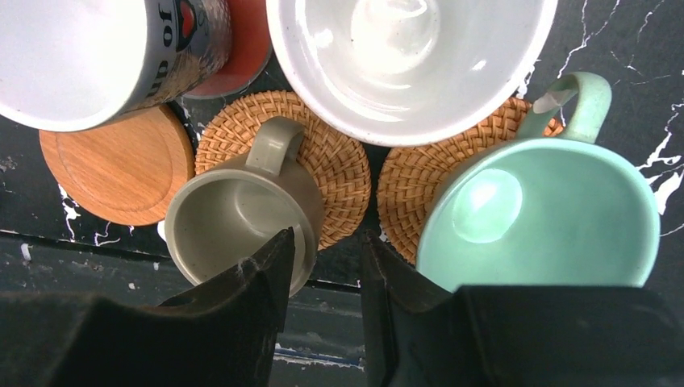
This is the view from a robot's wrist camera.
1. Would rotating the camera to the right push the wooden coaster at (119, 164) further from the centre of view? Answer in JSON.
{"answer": "yes"}
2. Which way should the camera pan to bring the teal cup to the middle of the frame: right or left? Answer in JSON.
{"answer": "right"}
